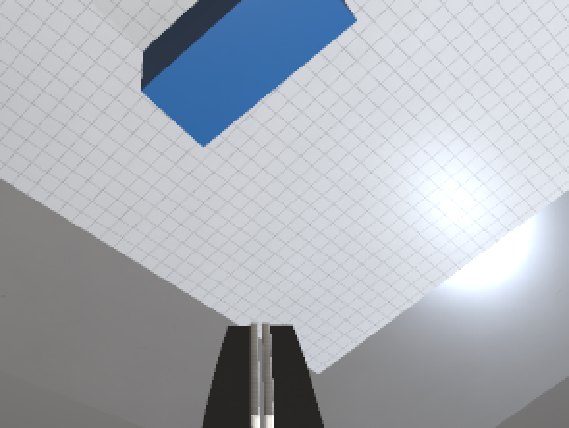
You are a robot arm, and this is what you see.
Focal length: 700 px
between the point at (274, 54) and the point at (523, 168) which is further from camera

the point at (523, 168)

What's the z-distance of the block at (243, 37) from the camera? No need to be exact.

roughly 32 centimetres

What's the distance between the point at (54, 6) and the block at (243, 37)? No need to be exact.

roughly 10 centimetres

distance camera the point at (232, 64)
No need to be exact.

roughly 33 centimetres

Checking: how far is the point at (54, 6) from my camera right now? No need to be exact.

roughly 35 centimetres

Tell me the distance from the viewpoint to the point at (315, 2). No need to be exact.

roughly 32 centimetres

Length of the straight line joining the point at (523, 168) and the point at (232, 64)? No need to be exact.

roughly 22 centimetres

